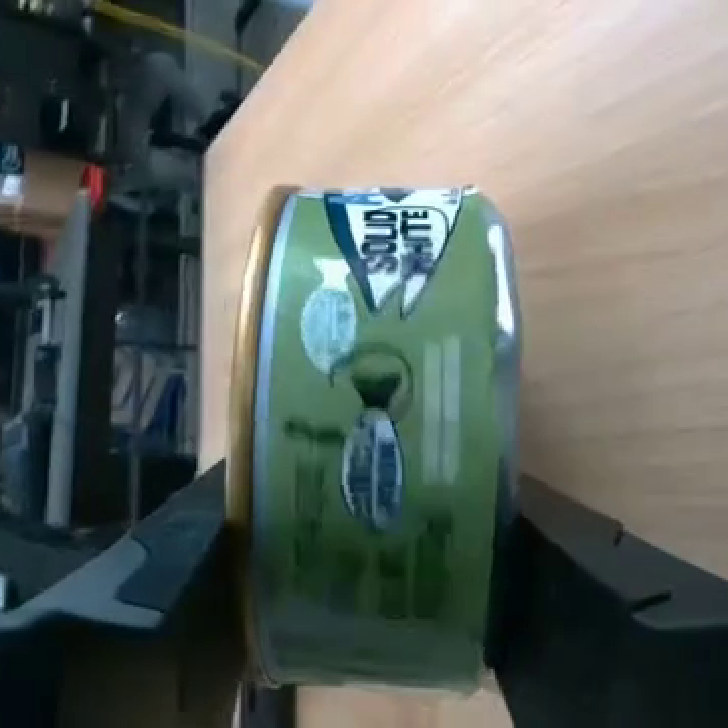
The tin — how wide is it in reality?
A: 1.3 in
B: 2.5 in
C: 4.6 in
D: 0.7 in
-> A: 1.3 in
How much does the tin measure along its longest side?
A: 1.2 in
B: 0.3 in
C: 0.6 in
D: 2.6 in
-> D: 2.6 in
